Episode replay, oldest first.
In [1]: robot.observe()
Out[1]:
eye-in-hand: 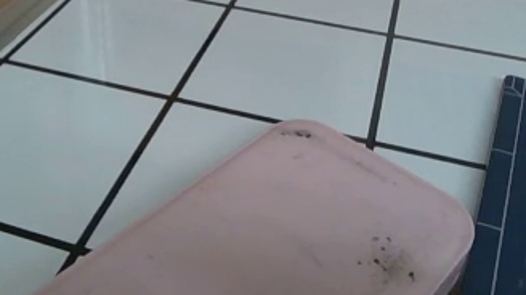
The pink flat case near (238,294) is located 11 cm from the end effector's fingertips.
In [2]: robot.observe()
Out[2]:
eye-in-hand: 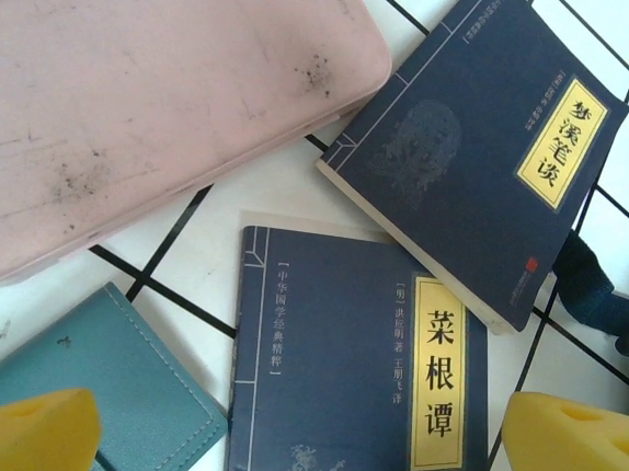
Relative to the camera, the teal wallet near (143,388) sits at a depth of 16 cm.
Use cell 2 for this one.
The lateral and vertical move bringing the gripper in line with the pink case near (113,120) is 7 cm to the left and 5 cm up.
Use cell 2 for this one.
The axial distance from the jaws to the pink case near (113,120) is 9 cm.
